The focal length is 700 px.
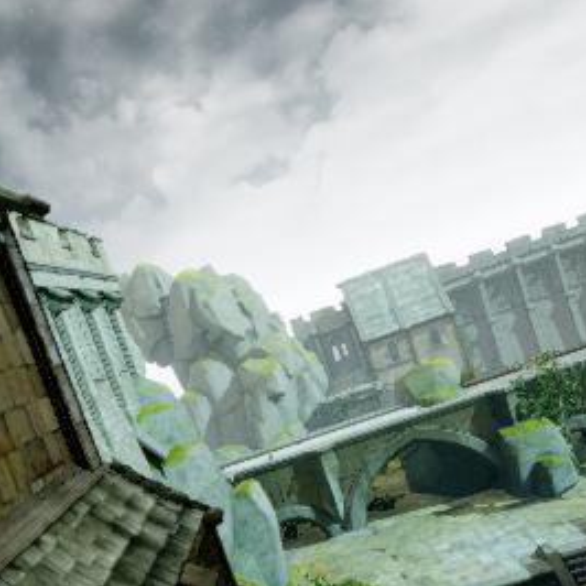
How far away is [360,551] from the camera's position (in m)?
32.6

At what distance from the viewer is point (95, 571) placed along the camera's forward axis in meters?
7.36

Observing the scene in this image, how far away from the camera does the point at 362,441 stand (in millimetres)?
35212

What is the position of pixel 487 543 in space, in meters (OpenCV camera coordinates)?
(8.09, 10.67, 29.37)

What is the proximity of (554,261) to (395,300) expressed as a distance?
52.2 ft

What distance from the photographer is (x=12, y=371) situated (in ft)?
29.6

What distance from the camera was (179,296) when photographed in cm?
6902

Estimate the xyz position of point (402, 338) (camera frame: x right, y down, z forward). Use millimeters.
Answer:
(9823, 4802, 67653)

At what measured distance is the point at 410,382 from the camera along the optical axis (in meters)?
38.8

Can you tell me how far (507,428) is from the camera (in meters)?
34.8

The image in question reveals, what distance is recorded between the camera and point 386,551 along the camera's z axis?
31649 mm

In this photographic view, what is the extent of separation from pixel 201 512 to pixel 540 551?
20.0m

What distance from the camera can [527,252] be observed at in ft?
238

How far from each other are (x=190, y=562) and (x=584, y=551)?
21645 mm

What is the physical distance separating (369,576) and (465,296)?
47398mm

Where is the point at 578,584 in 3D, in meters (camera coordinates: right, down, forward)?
(10.16, 10.64, 25.25)

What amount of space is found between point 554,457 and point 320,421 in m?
34.5
